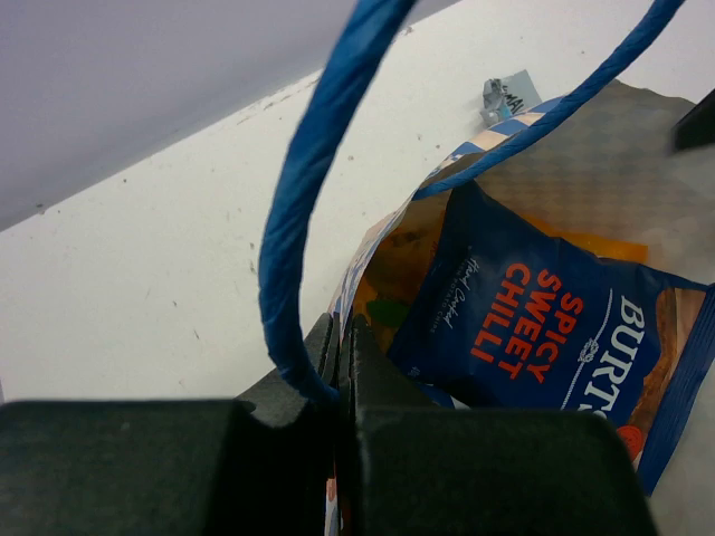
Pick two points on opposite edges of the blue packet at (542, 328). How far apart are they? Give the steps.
Real size: about 17.6 cm
Edges: (425, 277), (694, 396)
Size in pixels = sqrt((694 - 425)^2 + (396 - 277)^2) = 294 px
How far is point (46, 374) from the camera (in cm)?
47.1
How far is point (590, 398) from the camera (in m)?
0.238
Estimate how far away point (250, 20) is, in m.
0.555
